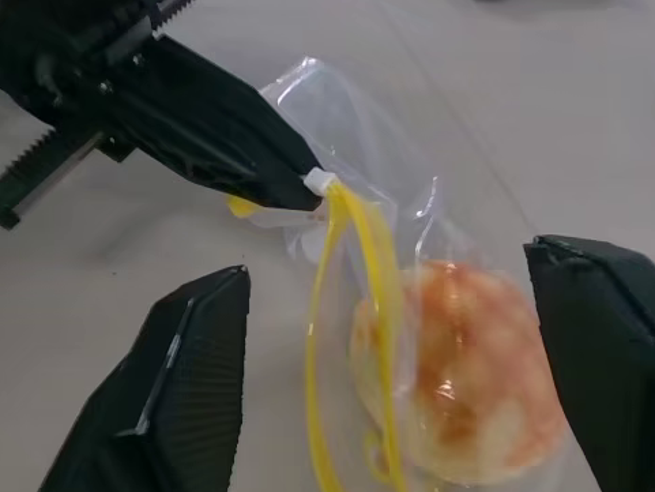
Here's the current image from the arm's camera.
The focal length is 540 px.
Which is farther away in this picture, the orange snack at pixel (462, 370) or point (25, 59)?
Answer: The orange snack at pixel (462, 370) is deeper.
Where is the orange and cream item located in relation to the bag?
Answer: The orange and cream item is inside the transparent bag.
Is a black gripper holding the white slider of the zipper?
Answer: Yes, a black gripper is holding the white slider.
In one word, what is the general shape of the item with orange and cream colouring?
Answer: Round.
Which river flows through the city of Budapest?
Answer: The Danube.
